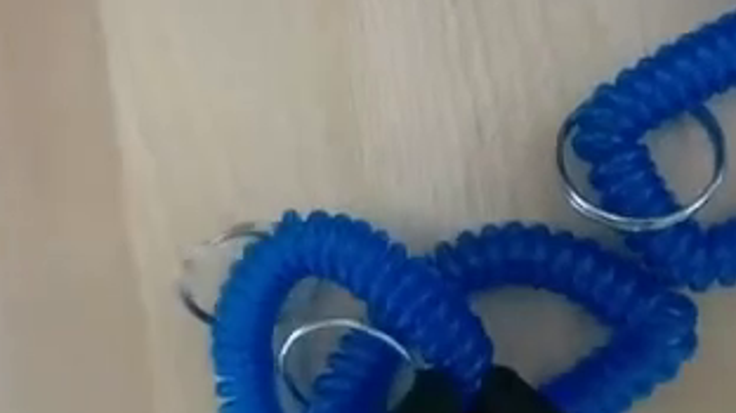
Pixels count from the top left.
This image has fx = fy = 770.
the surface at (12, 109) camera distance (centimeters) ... 15
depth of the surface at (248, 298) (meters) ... 0.13
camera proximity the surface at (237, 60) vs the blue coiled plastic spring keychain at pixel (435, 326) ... blue coiled plastic spring keychain at pixel (435, 326)
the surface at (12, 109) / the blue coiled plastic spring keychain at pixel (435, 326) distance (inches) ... 4
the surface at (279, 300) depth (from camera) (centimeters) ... 13
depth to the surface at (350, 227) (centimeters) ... 12
